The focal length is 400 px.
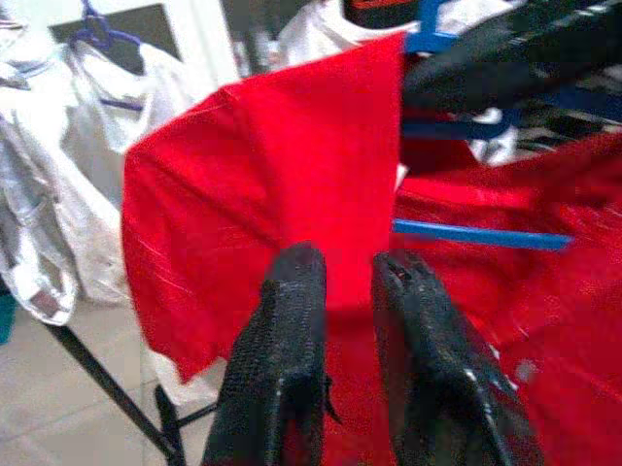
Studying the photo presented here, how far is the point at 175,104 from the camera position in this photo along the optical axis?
42.1 centimetres

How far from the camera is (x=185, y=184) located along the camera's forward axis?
218mm

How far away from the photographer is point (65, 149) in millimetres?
378

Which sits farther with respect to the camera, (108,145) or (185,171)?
(108,145)

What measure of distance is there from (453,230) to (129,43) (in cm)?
42.1

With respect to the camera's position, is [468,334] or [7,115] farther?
[7,115]

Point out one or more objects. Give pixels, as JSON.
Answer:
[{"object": "red cloth", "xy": [254, 183]}]

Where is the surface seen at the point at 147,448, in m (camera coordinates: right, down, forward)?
(-0.367, 0.474, 0.867)

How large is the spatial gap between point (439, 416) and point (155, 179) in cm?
20.8

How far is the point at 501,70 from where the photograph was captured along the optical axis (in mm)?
129

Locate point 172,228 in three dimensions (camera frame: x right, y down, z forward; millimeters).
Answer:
(-87, -3, 242)

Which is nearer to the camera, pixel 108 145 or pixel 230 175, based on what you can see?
pixel 230 175

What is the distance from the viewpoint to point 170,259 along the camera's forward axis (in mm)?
256

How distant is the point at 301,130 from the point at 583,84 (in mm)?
103

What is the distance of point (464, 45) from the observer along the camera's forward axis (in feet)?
0.438

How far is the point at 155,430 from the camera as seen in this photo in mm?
766

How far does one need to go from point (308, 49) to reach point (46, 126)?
39.7 cm

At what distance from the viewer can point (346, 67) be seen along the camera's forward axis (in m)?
0.150
